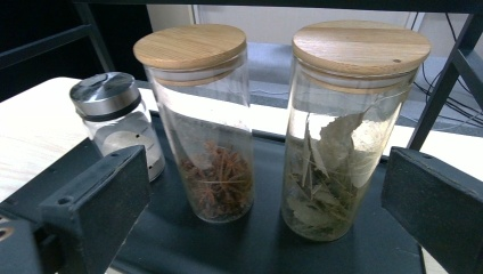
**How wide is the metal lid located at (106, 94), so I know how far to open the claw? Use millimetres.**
About 49 mm

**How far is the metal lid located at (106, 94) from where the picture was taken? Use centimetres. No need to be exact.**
About 21 cm

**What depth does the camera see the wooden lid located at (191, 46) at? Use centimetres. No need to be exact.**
About 14 cm

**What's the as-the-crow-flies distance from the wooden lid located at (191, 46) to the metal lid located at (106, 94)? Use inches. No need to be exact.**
About 4 in

